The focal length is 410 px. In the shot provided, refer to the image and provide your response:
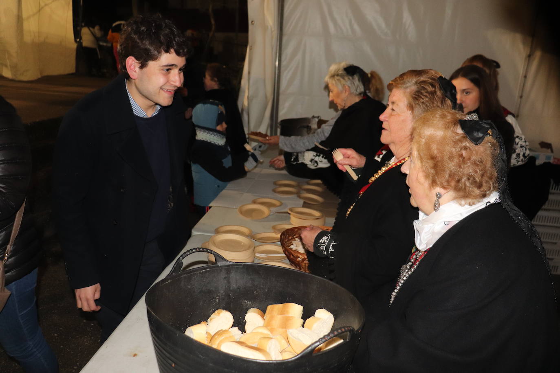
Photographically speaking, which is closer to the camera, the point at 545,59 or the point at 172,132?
the point at 172,132

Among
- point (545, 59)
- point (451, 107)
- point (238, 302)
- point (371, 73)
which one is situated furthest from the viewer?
point (545, 59)

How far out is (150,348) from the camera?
4.08 feet

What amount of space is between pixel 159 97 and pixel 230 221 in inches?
39.3

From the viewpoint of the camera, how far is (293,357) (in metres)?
0.75

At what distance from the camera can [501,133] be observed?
258cm

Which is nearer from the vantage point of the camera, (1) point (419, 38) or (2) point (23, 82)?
(1) point (419, 38)

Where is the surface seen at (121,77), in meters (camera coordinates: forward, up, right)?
(1.66, 0.44, -0.64)

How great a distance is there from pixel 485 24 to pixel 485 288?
4.33 meters

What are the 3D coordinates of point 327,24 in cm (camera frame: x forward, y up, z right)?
(463, 183, 54)

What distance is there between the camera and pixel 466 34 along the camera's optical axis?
4449mm

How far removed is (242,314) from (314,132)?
295 cm

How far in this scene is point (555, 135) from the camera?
460 centimetres

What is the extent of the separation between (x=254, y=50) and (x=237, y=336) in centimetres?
383

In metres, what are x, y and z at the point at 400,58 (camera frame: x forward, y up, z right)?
(4.60, 1.44, 1.35)

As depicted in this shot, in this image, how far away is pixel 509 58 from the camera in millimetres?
4477

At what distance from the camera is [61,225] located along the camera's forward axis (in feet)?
5.08

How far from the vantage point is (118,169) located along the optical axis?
5.23 ft

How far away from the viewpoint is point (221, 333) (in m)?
0.98

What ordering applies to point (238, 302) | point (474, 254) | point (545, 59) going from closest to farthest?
1. point (474, 254)
2. point (238, 302)
3. point (545, 59)

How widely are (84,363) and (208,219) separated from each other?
3.69 feet

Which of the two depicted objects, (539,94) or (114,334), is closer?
(114,334)

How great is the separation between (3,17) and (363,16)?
3713 mm
